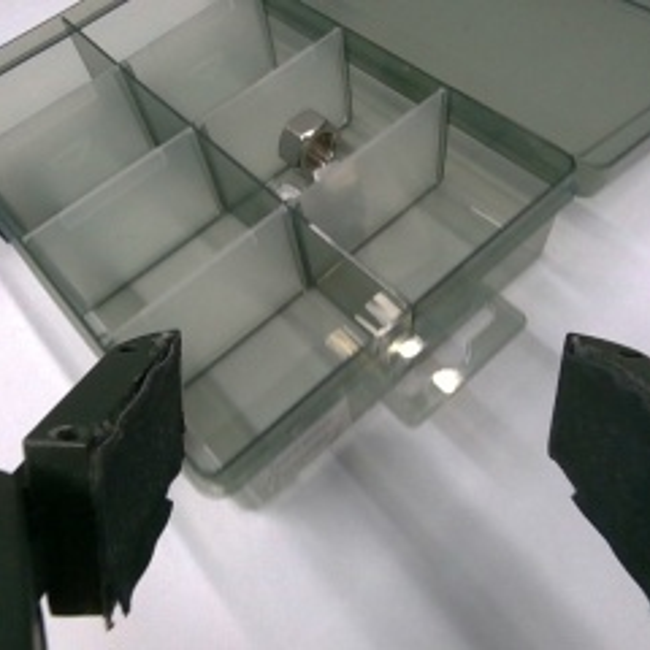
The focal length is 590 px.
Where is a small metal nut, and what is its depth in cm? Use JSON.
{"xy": [310, 136], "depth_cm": 21.5}
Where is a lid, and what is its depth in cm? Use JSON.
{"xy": [589, 69], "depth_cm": 23.0}
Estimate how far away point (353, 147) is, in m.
0.23
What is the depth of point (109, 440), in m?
0.07
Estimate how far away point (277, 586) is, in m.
0.15
